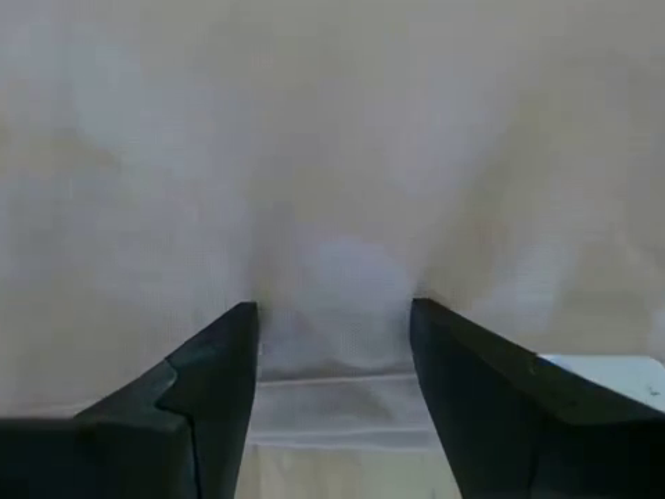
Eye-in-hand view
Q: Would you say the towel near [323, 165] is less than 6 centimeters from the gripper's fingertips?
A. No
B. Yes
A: B
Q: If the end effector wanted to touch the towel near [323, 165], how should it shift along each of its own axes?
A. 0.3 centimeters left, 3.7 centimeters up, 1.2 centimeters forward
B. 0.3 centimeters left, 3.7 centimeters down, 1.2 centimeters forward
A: A
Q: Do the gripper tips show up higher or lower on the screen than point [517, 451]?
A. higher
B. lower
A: A
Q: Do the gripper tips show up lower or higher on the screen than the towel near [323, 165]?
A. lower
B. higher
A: A
